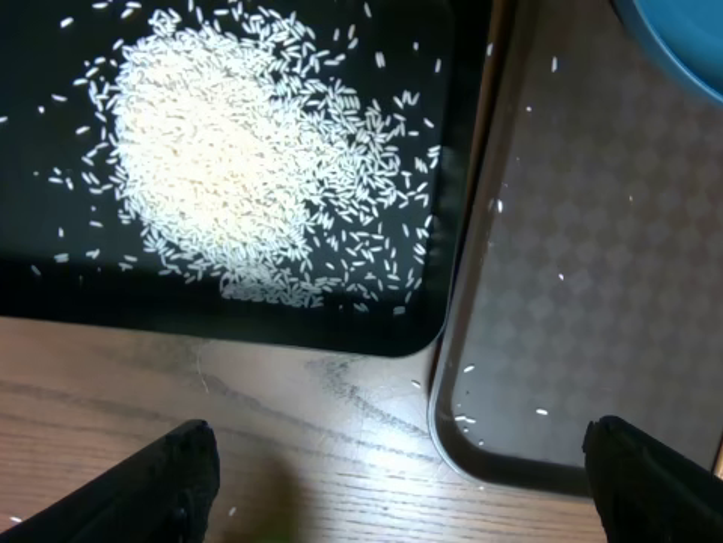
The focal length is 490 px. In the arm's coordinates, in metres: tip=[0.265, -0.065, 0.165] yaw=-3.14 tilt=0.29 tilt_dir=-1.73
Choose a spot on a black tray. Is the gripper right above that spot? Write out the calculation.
Black tray: at (621, 257)
Spot straight below the gripper: (380, 280)
Error right in the picture ≈ 0.132 m
Error up in the picture ≈ 0.014 m
Picture right, in the arm's axes = (cos(yaw), sin(yaw)) = (cos(-3.14), sin(-3.14)) = (-1.000, -0.002)
Picture up, in the arm's axes = (-sin(yaw), cos(yaw)) = (0.002, -1.000)
Move = error right × picture right + error up × picture up = 0.132 × (-1.000, -0.002) + 0.014 × (0.002, -1.000) = (-0.132, -0.014) m
New position = tip + move = (0.265, -0.065) + (-0.132, -0.014) = (0.133, -0.079) m
Distance to move = √((-0.132)² + (-0.014)²) = 0.133 m
Lined up (within 0.02 m)? 0.133 ≥ 0.02, so no
